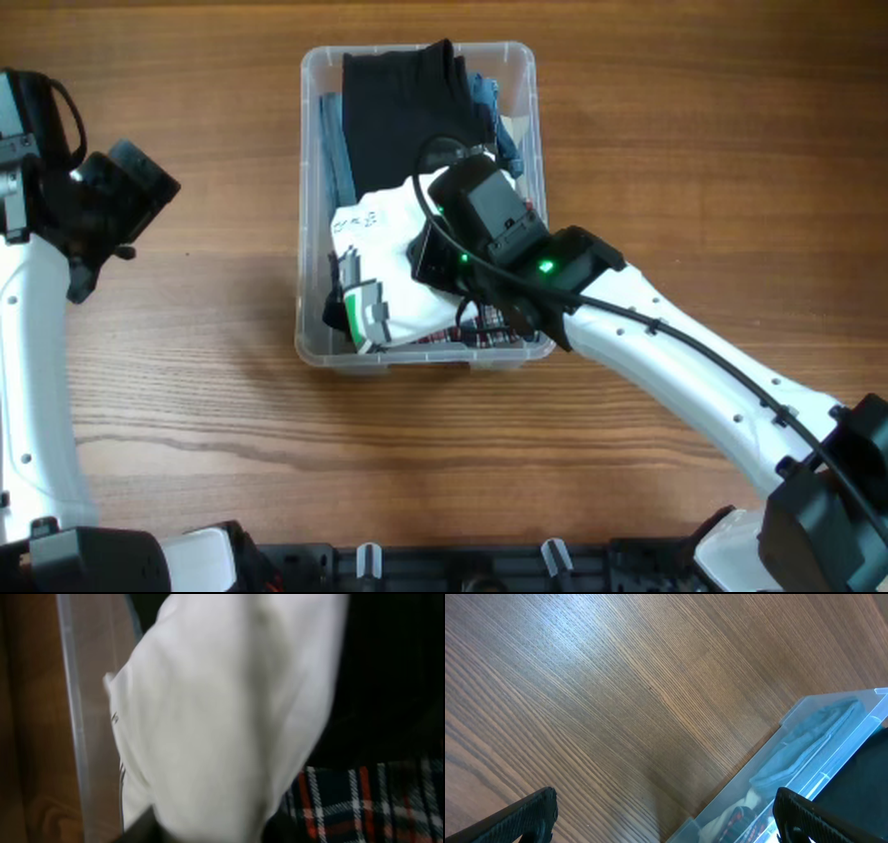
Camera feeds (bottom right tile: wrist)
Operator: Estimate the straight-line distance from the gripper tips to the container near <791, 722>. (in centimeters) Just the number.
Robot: 31.0
